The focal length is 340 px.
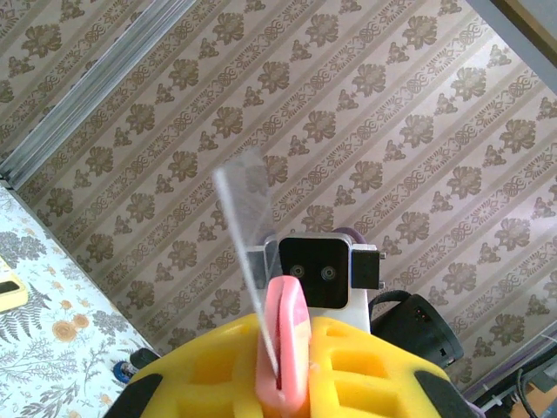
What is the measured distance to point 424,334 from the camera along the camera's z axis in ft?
0.800

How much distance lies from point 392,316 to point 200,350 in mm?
224

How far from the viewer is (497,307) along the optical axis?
0.682 meters

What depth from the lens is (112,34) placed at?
2.255 ft

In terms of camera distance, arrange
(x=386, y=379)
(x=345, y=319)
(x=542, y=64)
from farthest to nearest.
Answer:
(x=542, y=64) → (x=345, y=319) → (x=386, y=379)

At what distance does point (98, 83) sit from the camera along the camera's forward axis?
2.394 feet

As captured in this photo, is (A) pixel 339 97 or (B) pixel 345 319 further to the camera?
(A) pixel 339 97

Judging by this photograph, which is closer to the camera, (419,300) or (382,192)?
(419,300)

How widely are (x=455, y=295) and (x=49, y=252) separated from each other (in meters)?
0.819

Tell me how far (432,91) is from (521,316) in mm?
487

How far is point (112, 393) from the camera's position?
0.548 metres

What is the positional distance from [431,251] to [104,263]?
0.715 meters

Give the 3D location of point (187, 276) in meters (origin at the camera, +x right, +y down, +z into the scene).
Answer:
(-0.207, 0.147, 0.745)

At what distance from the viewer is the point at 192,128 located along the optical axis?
2.394 ft

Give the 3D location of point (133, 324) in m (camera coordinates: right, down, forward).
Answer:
(-0.336, 0.260, 0.764)

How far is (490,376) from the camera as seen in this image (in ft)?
2.234

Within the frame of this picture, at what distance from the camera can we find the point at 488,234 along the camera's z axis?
678mm
